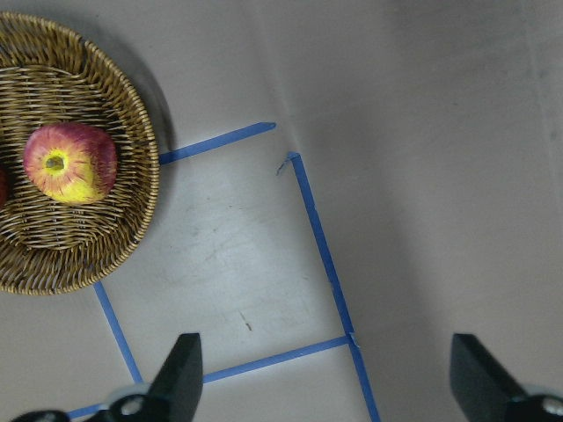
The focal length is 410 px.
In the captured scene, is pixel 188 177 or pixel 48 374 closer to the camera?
pixel 188 177

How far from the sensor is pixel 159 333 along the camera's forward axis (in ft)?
1.40

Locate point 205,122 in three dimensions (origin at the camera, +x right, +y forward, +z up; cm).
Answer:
(-7.6, 38.6, 8.3)

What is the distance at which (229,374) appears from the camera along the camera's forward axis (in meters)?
0.44

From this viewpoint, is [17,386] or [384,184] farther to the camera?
[17,386]

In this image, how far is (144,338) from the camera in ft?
1.40

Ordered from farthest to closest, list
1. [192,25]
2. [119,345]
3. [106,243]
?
[119,345], [106,243], [192,25]

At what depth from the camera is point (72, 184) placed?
33.0cm

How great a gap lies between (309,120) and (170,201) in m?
0.16

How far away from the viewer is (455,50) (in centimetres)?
37.4

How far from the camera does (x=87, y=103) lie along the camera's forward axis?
0.38 m

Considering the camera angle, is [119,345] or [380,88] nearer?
[380,88]

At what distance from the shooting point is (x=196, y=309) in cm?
42.1

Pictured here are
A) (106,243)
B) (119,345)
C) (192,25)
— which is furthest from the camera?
(119,345)

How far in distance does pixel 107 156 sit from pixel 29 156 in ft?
0.20

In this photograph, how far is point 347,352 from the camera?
16.94 inches

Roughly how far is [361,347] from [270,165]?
21.4cm

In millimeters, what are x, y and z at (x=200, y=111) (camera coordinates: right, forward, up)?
(-80, 384, 93)

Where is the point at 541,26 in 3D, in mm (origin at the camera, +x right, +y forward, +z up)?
(234, 370, 168)

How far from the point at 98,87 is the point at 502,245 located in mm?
419

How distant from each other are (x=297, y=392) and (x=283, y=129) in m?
0.28

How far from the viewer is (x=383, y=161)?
0.39 m

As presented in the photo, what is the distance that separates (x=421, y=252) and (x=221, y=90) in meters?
0.25
